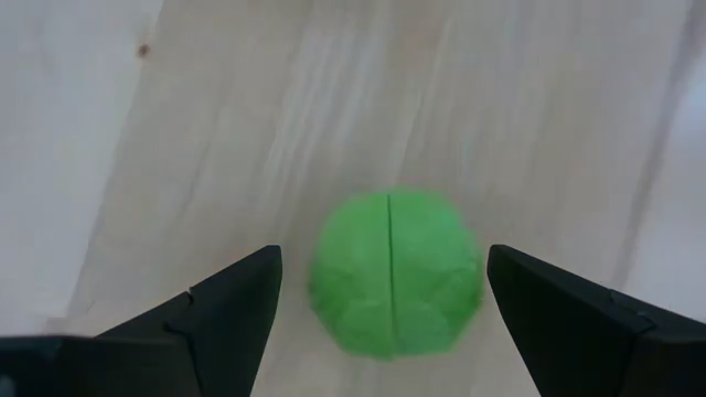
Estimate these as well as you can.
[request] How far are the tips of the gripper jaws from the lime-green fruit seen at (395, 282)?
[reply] 0.020 m.
